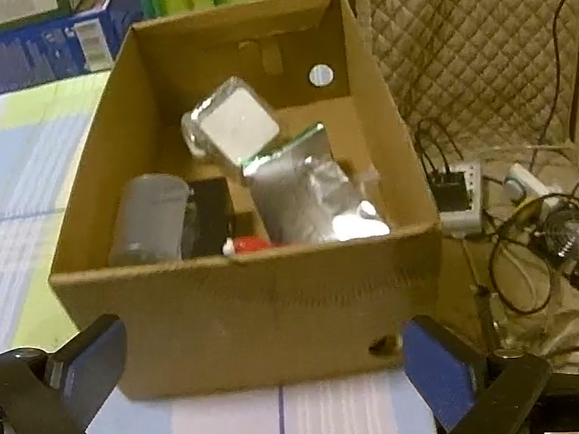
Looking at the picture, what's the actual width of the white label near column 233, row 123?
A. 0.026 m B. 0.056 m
B.
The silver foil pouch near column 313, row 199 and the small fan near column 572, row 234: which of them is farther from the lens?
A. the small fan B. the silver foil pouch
A.
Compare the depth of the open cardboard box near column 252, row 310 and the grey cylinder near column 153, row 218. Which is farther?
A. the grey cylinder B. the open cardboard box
A.
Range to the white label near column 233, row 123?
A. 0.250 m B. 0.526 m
B.
